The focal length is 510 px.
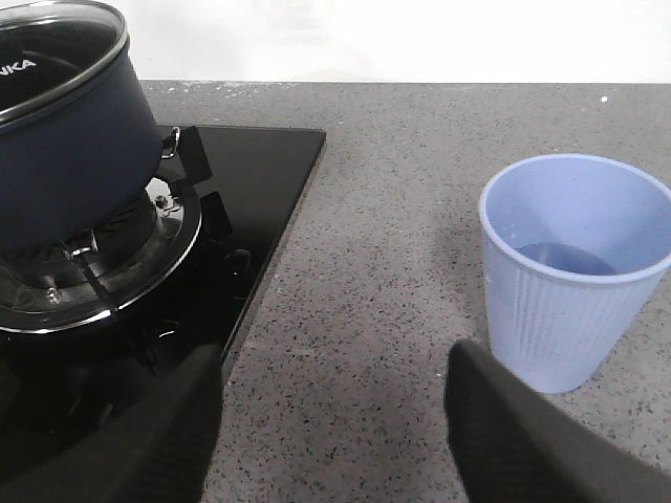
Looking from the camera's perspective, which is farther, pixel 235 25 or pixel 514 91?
pixel 235 25

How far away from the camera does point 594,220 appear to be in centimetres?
25.0

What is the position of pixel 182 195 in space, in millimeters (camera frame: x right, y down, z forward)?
(-123, -36, 405)

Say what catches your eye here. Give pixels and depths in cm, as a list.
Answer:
- stone worktop (398,210): 39.1 cm

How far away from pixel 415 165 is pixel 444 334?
17.1cm

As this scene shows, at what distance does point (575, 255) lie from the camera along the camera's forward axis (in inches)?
10.16

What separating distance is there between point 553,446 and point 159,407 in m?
0.061

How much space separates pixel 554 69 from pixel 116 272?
414 mm

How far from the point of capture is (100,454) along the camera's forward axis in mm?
72

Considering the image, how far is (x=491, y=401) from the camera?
90 millimetres

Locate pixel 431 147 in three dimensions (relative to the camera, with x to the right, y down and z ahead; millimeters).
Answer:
(79, -80, 442)

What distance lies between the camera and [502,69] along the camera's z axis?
1.616 feet

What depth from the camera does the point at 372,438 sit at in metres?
0.267

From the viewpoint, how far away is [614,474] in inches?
2.63

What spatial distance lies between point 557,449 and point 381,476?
0.201 m

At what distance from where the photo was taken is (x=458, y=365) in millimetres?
108

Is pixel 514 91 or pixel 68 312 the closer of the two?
pixel 68 312

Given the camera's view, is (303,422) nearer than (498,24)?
Yes
